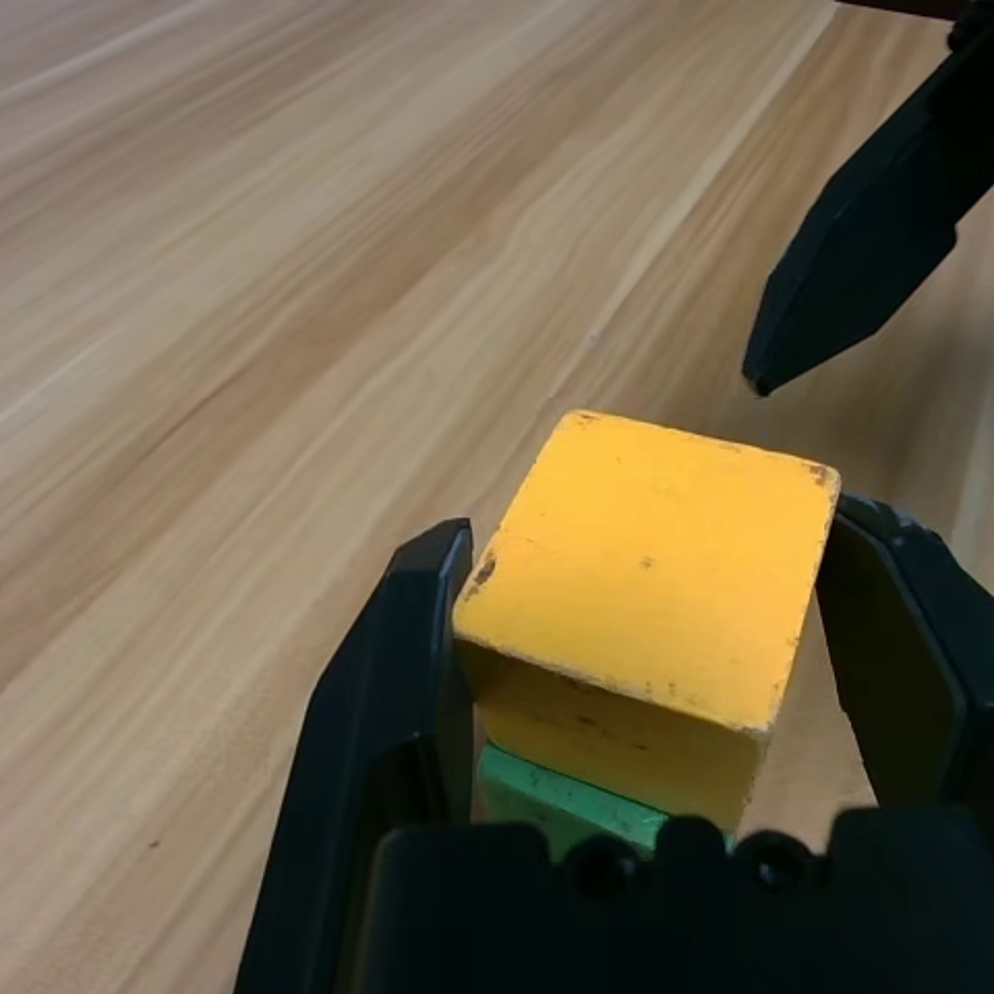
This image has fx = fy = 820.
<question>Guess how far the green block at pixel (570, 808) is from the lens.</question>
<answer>11.3 cm</answer>
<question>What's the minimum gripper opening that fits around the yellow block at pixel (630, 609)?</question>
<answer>4.1 cm</answer>
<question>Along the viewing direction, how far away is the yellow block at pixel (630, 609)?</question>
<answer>10.2 cm</answer>
